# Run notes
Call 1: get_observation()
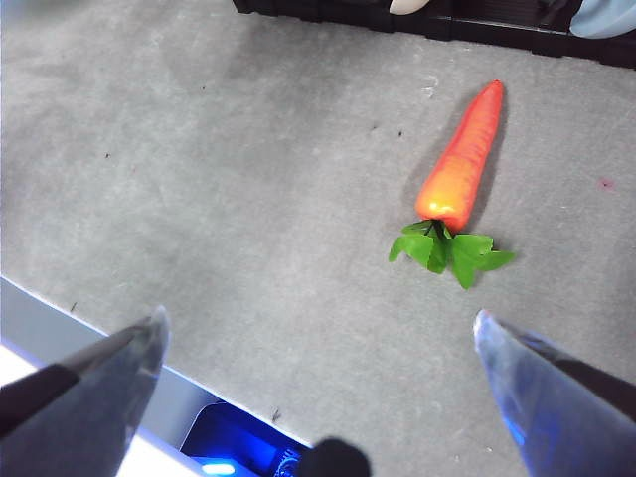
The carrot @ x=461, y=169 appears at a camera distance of 32.5 centimeters.
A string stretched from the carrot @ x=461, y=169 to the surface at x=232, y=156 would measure 21.3 centimeters.
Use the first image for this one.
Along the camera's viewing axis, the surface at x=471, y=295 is 32.4 centimeters out.
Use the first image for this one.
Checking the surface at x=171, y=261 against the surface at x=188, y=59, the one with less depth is the surface at x=171, y=261.
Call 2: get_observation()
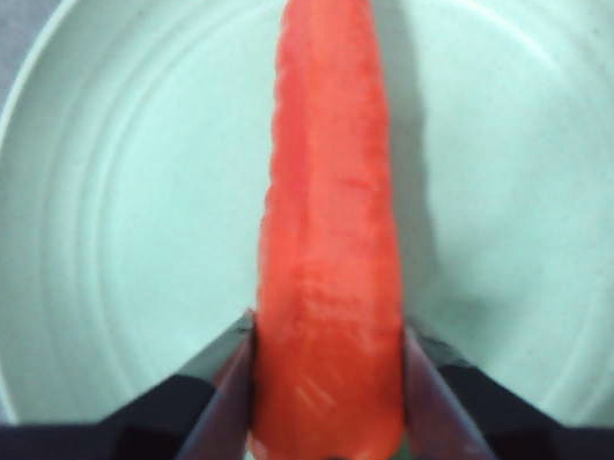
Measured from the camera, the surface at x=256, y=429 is 11.4 centimeters away.
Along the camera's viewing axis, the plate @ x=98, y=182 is 17.3 centimeters out.
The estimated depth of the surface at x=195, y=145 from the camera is 16.4 centimeters.
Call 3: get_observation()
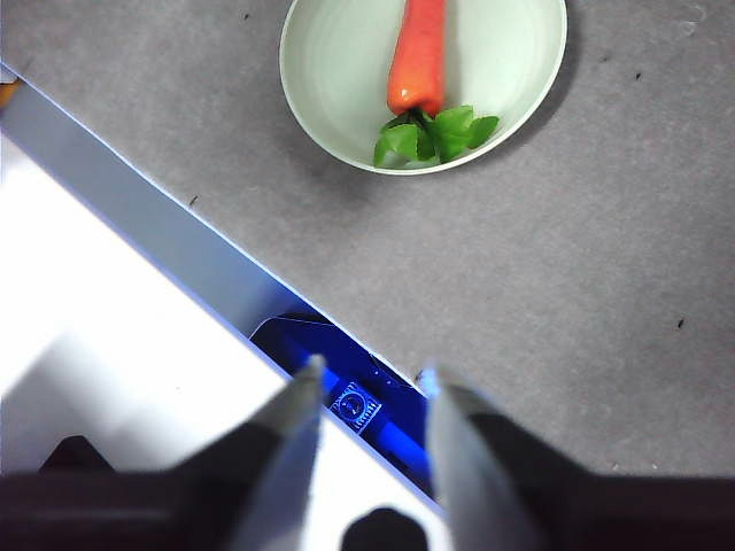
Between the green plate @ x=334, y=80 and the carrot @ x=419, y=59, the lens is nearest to the carrot.
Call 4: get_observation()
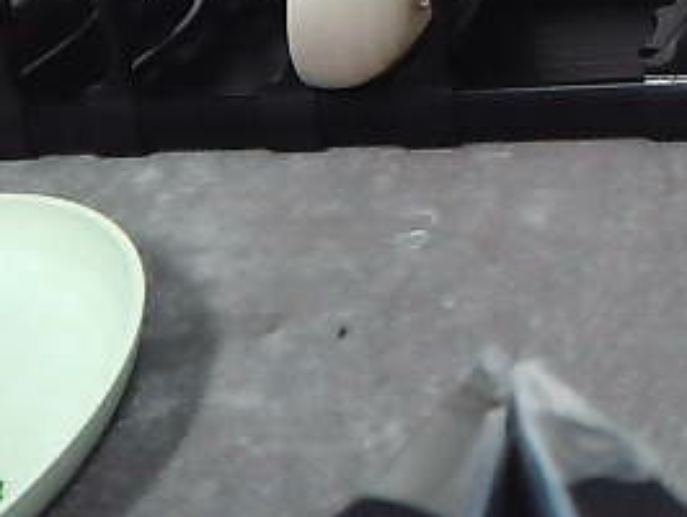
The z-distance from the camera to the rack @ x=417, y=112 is 42.4 centimeters.
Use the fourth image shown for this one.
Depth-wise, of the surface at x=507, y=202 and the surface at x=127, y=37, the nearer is the surface at x=507, y=202.
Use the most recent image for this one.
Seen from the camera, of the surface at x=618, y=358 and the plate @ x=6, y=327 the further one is the plate @ x=6, y=327.
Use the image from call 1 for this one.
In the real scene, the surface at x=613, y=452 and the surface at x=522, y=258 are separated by 26.0 centimeters, point to point.
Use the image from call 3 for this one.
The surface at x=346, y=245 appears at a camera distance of 36.7 centimeters.
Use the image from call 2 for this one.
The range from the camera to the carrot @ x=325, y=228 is 11.4 centimeters.
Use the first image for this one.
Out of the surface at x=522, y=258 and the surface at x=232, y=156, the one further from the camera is the surface at x=232, y=156.
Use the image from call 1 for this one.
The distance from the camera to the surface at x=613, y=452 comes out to 8.1 centimeters.
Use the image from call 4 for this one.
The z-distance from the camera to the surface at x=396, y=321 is 35.3 centimeters.
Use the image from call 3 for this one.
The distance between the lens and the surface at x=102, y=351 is 39.2 centimeters.
